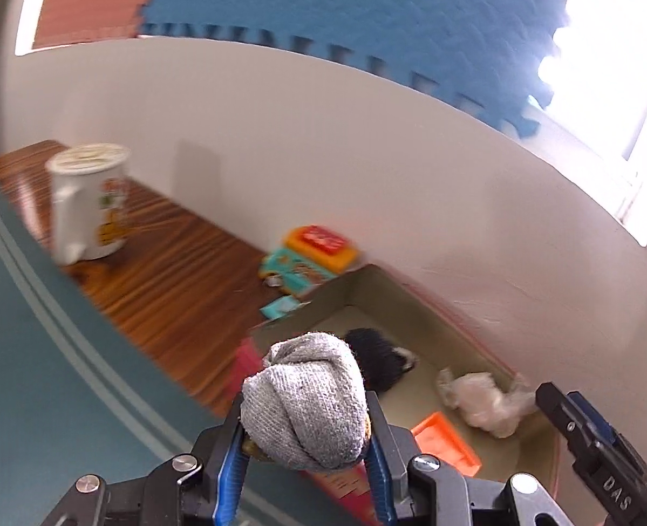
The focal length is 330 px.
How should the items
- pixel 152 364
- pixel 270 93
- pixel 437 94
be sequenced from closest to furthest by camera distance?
pixel 152 364, pixel 437 94, pixel 270 93

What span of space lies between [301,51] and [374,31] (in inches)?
3.29

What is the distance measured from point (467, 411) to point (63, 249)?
409mm

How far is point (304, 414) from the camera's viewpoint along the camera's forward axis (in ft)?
0.265

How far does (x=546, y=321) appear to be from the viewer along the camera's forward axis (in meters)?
0.264

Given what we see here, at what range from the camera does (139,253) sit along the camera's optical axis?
0.317m

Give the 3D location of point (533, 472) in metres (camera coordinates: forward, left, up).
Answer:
(0.201, -0.188, -0.170)

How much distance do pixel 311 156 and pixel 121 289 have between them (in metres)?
0.223

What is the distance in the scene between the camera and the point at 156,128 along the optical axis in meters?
0.392

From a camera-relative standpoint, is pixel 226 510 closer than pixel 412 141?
Yes

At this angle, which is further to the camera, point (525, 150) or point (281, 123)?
point (281, 123)

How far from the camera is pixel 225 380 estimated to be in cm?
23.1

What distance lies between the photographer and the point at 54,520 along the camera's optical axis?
36 mm

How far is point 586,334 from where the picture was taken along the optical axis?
0.244m

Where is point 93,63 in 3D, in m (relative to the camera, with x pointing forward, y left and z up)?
(0.403, 0.388, 0.374)

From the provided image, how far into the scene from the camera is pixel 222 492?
60mm

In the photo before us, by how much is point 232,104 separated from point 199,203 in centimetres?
13.9
